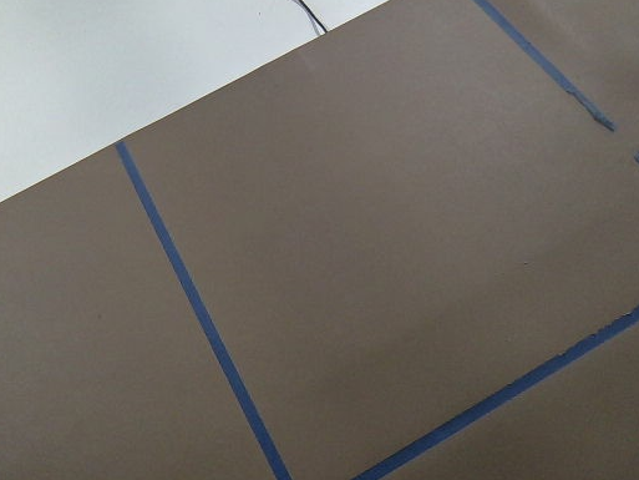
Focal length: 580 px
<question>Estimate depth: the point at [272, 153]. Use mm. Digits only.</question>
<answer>567</answer>
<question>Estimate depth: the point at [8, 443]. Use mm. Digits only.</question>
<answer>469</answer>
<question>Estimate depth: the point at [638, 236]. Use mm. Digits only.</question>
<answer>489</answer>
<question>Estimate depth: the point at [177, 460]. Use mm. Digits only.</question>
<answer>448</answer>
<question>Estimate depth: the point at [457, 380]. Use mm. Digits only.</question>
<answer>454</answer>
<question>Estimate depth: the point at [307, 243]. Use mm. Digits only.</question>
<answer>521</answer>
